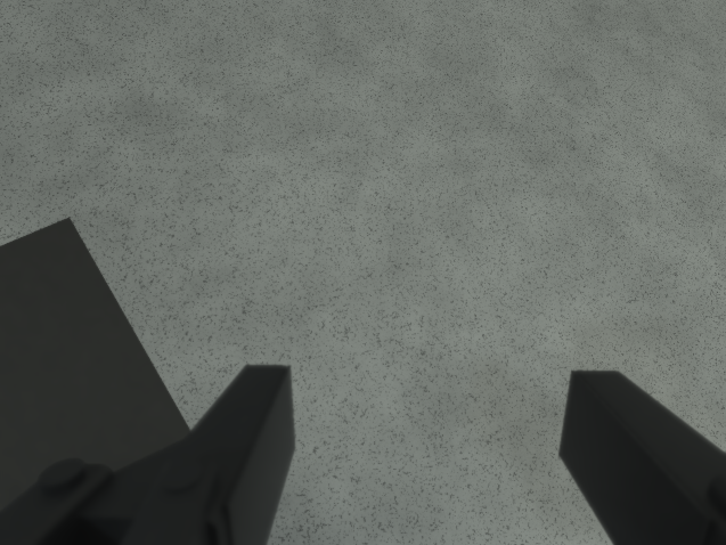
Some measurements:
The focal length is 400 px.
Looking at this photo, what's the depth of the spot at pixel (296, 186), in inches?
10.4 in
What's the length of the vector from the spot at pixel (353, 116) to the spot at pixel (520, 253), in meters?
0.158 m
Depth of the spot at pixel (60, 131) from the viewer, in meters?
0.249 m
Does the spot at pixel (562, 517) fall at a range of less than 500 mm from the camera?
Yep
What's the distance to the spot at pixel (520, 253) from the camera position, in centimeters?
27.8 cm
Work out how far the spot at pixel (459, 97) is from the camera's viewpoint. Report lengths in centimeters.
32.6 cm
